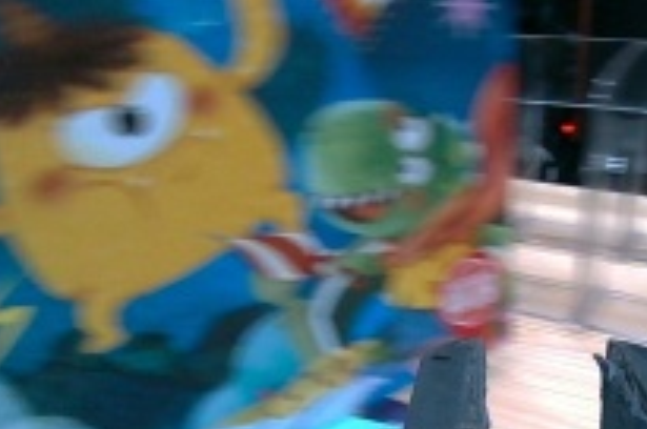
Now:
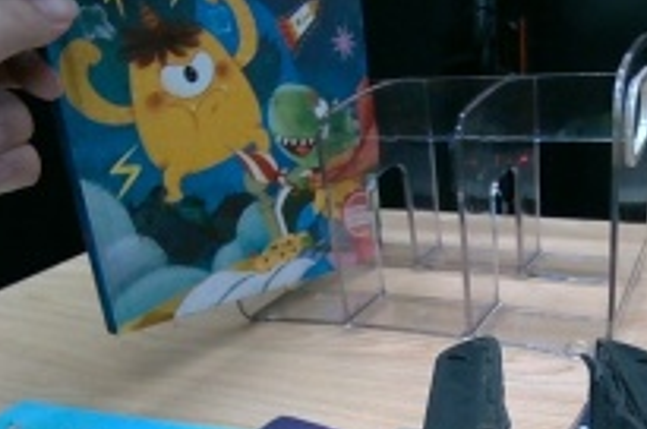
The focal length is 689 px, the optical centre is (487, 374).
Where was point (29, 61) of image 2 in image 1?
out of view
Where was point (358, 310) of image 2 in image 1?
hidden
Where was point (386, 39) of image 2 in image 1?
out of view
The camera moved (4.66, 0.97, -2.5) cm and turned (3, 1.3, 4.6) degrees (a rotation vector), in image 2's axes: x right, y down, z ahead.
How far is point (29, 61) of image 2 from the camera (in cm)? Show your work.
Same point in image 1: out of view, so can't triangulate
Depth by eye: about 29.1 cm
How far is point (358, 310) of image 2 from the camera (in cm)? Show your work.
Same point in image 1: hidden, so can't triangulate
Depth by eye: about 42.6 cm
